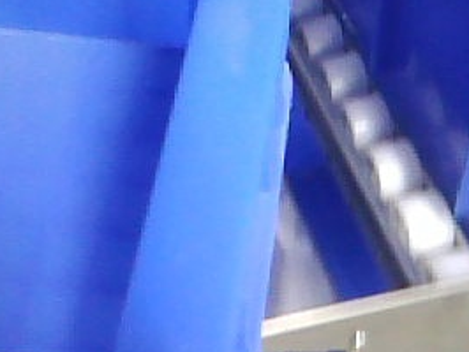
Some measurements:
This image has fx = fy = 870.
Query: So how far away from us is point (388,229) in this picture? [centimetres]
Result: 44.3 cm from the camera.
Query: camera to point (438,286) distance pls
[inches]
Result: Roughly 15.8 in.
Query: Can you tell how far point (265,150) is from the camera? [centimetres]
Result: 13.9 cm.
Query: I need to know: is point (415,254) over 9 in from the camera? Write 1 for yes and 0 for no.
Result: 1
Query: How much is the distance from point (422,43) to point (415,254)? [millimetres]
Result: I'd say 100 mm.
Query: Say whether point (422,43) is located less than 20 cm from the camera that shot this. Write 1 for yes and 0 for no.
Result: 0
